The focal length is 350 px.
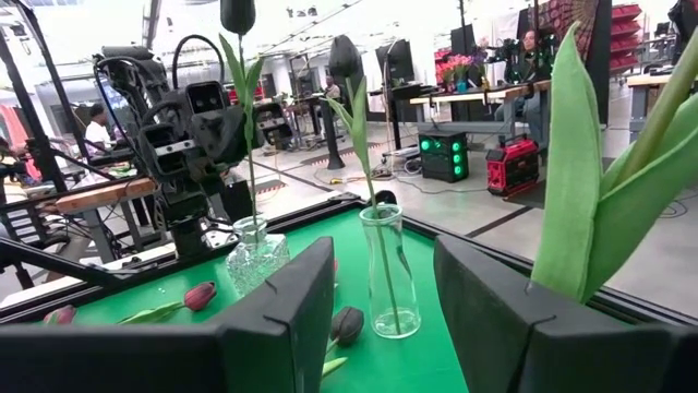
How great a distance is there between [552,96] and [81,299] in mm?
738

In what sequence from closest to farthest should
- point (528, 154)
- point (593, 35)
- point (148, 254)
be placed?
1. point (148, 254)
2. point (528, 154)
3. point (593, 35)

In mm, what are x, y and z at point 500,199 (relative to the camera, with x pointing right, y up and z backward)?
(1239, -44, -2863)

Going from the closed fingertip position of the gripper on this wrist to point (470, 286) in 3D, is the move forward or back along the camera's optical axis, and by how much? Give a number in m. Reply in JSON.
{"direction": "back", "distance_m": 0.030}

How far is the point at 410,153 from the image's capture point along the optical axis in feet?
13.791

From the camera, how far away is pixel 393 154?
432.8 centimetres

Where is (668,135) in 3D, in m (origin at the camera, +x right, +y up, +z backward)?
(0.076, 0.014, -0.083)

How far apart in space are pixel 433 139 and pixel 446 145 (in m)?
0.181

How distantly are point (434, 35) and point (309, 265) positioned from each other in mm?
5613

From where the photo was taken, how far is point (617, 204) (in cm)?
8.9

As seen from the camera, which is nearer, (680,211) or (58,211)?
(58,211)

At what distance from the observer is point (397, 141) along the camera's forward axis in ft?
14.692

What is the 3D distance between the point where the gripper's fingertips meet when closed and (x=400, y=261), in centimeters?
28.2

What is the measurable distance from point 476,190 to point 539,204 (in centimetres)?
59.4

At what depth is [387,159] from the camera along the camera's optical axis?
433.9 cm

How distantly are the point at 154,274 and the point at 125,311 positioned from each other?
0.325ft

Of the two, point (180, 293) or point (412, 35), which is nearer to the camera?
point (180, 293)

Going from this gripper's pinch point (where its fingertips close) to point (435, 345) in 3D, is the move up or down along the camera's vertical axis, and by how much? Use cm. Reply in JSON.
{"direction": "down", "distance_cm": 14.2}

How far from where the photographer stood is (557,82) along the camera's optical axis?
90 mm

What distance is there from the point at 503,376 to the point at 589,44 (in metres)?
5.375

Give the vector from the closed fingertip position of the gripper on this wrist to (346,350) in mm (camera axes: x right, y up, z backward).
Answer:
(-12, -153, -276)

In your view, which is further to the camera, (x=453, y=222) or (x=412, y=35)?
(x=412, y=35)

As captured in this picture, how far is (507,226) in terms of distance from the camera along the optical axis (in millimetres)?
2386

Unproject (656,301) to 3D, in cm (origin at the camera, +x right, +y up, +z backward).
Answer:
(134.1, -47.0, -152.3)

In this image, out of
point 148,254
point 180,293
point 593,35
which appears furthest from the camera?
point 593,35

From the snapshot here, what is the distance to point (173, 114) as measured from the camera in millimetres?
488

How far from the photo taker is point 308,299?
0.070 metres
